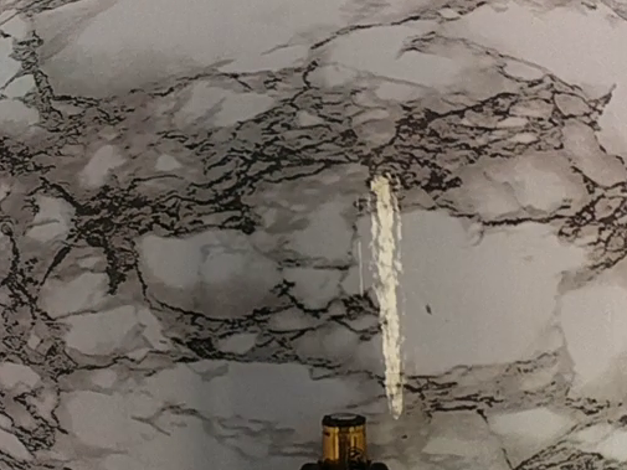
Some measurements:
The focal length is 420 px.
which farther the point at <307, 179> vs the battery @ <343, 435> = point at <307, 179>
deeper object, the point at <364, 430> vs the point at <595, 94> = point at <595, 94>
depth at the point at <164, 189> (millimeters) = 113
3D dist the battery @ <343, 435> to the point at <166, 391> (millimeters) = 48
